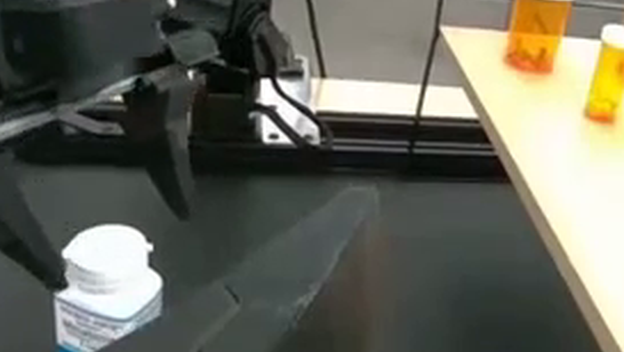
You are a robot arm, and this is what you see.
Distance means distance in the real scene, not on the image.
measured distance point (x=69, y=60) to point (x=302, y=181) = 0.304 m
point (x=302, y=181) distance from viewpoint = 0.644 m
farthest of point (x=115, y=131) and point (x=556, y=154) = Point (x=115, y=131)
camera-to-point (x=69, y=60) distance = 0.365 m
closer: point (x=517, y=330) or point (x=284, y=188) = Point (x=517, y=330)
